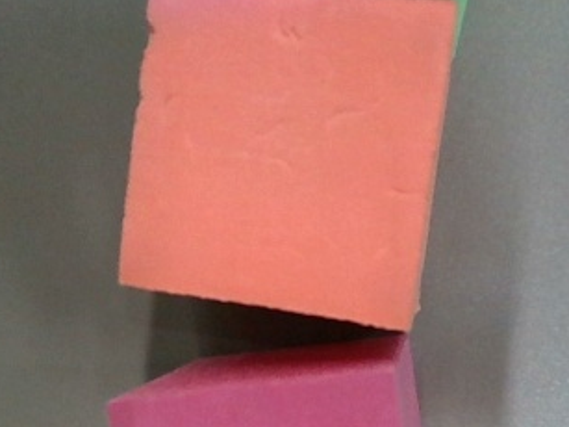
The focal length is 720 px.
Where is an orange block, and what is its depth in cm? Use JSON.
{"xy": [288, 127], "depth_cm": 13.5}
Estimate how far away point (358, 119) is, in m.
0.133
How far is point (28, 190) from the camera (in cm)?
20.2
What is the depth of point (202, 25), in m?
0.136
